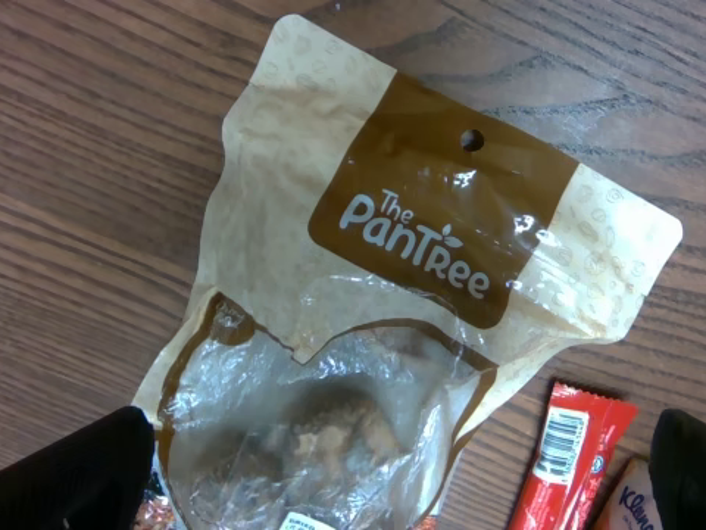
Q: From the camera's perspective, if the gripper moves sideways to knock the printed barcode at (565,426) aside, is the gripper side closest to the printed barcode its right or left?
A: right
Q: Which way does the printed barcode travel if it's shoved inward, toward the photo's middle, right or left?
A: left
